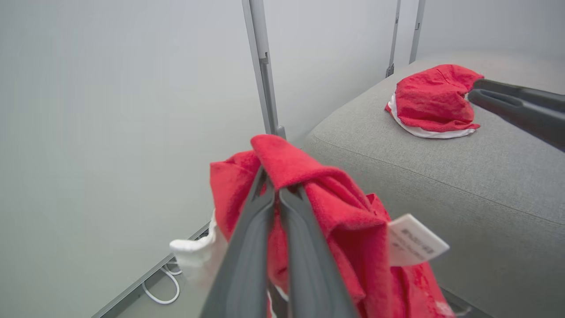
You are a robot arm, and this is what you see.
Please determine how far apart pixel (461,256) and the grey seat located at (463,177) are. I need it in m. 0.134 m
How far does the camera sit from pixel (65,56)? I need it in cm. 34.1 cm
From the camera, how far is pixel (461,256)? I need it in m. 0.346 m
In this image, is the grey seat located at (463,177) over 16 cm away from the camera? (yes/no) yes
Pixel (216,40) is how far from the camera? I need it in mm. 529 mm
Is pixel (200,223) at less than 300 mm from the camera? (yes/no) no
